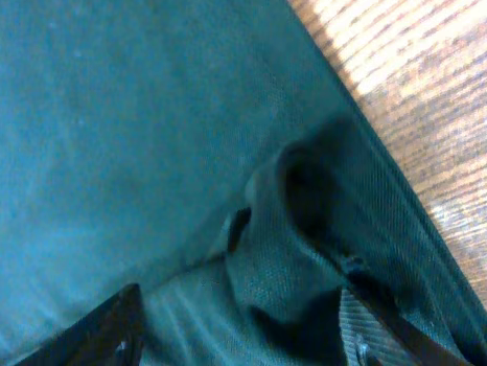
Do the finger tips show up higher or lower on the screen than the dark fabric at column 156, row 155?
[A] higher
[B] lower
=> B
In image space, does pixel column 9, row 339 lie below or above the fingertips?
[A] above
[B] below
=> B
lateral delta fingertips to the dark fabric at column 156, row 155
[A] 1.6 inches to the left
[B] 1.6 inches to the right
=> A
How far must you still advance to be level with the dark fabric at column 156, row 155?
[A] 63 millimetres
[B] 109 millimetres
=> A
